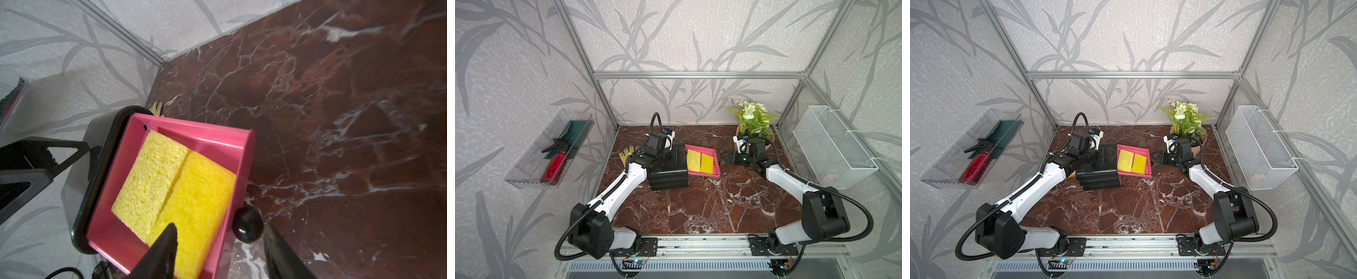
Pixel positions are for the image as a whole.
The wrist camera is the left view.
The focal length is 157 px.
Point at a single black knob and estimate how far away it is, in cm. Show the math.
Position in the image: (246, 224)
Edge pixels: (233, 231), (262, 217)
Size in the image = sqrt((262 - 233)^2 + (231 - 217)^2) = 32 px
Physical size: about 2.9 cm
Distance = focal length * physical size / size in the image = 157 * 2.9 / 32 = 14.2 cm
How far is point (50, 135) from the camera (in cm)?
54.9
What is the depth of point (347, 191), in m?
0.181
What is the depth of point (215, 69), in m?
0.426
